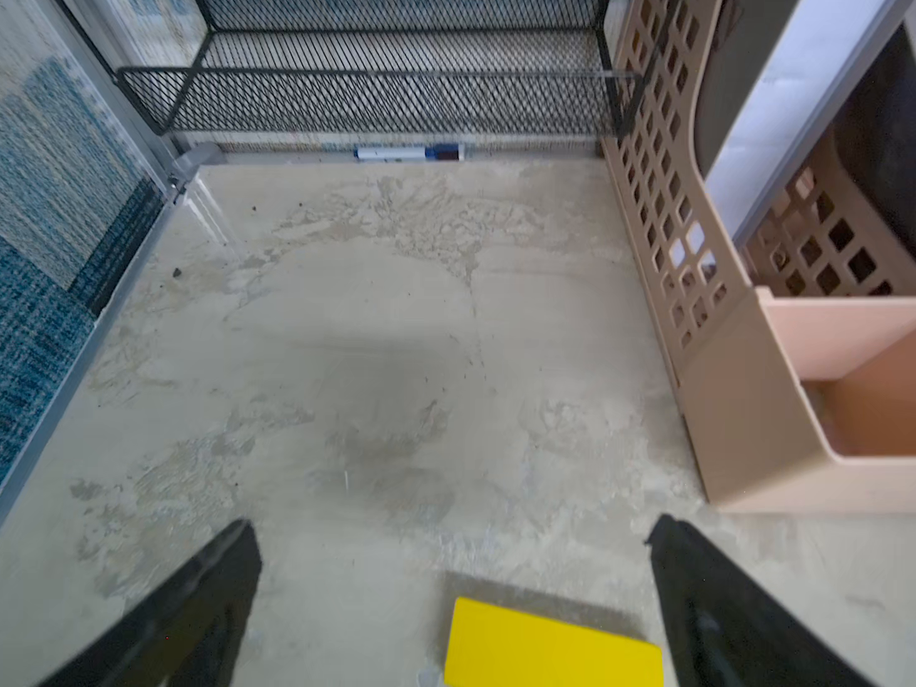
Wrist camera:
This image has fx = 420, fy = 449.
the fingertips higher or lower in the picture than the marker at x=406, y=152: lower
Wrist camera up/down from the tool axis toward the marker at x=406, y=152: up
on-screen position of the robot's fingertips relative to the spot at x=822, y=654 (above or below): above
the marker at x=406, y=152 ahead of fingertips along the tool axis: 15 inches
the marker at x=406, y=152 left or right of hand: left
